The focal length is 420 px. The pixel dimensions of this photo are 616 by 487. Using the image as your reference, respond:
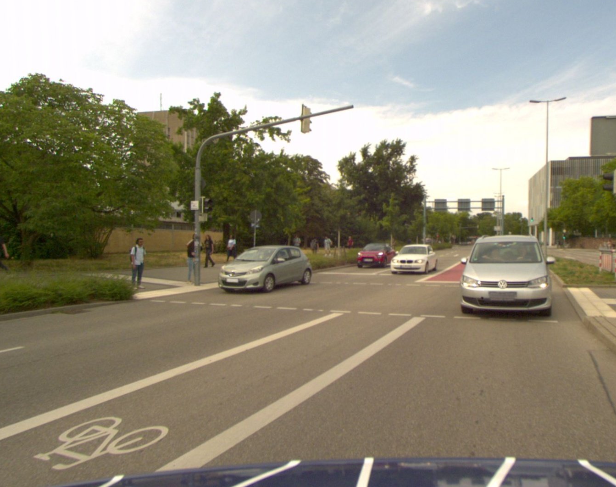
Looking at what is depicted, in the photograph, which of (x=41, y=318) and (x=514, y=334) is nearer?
(x=514, y=334)

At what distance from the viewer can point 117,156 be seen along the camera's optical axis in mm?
17290

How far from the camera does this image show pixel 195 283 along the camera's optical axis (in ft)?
53.4

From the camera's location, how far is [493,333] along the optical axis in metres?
7.03

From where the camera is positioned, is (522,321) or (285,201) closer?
(522,321)

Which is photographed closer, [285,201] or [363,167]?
[285,201]

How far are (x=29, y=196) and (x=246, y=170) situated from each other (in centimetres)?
1407

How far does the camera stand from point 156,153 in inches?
705

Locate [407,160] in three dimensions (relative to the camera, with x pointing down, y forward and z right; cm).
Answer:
(-1438, 7104, 1785)

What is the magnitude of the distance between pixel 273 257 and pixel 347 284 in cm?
305

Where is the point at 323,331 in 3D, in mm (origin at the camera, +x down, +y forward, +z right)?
(1692, 8070, 354)

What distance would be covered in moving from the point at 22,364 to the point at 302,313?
5.22m

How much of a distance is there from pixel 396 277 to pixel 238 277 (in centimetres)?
789

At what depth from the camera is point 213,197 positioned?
29331 millimetres

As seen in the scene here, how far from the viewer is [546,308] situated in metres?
9.11

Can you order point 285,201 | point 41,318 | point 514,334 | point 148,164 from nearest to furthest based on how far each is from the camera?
point 514,334
point 41,318
point 148,164
point 285,201

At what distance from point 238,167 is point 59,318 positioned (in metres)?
20.2

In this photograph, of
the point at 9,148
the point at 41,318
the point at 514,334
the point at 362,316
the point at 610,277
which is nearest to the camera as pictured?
the point at 514,334

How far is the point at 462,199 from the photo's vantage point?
56.4 metres

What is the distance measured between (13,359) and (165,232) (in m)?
35.3

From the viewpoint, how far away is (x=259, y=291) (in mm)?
13178

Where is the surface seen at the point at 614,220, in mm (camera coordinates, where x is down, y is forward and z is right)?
(-4036, 64884, 53134)

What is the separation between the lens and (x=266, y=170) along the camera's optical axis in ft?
100
